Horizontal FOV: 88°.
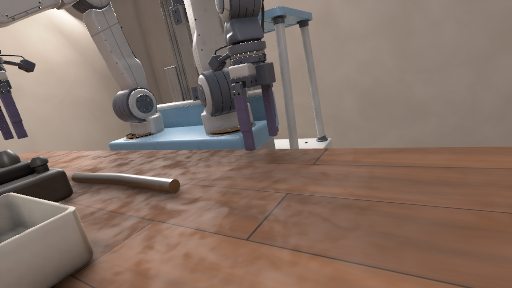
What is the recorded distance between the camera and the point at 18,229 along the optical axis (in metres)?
0.339

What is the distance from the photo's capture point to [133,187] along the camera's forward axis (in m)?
0.433

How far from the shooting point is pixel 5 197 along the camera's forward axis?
13.02 inches

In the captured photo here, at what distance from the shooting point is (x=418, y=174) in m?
0.295

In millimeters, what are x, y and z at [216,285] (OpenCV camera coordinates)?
(-29, 102, 192)

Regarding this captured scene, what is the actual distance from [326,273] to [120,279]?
16.5 centimetres

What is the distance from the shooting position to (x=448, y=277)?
0.534ft

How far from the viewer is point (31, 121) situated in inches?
92.04

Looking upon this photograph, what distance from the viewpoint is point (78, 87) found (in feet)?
8.726

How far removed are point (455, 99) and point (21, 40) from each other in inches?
138.64

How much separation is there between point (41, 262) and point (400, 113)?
2.353m

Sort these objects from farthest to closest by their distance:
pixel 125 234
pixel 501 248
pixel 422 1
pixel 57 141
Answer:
pixel 57 141
pixel 422 1
pixel 125 234
pixel 501 248

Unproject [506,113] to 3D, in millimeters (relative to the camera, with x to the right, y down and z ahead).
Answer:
(1695, -206, 1802)

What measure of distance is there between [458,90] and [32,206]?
2.368 meters

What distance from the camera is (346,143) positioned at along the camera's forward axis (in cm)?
243.1

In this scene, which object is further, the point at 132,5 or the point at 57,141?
the point at 132,5

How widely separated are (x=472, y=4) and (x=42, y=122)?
11.374 feet

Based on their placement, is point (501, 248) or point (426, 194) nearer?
point (501, 248)

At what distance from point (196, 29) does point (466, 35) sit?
6.506ft

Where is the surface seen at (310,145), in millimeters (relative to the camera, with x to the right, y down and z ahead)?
(237, 7, 1159)

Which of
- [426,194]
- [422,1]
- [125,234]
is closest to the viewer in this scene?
[426,194]

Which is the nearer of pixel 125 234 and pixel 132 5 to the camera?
pixel 125 234

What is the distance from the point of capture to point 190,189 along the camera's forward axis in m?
0.379
